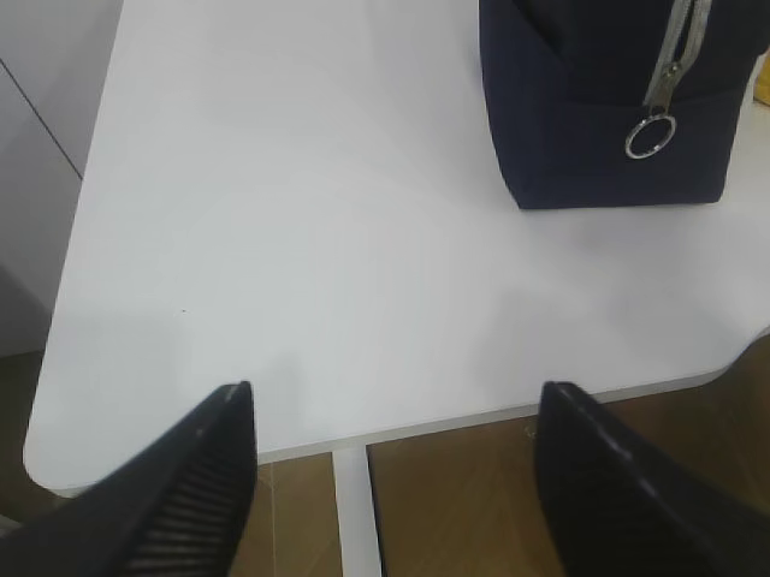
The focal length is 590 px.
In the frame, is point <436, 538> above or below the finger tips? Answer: below
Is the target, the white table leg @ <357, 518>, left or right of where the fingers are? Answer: left
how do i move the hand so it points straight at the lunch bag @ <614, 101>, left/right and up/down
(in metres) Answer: right: 0.117 metres, up: 0.042 metres
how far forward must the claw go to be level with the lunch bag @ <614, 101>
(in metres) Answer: about 0.226 metres
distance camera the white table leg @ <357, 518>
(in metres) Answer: about 0.356 metres
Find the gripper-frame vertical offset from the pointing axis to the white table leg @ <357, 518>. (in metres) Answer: down: 0.195 metres
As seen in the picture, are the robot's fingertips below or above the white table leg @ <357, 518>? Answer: above
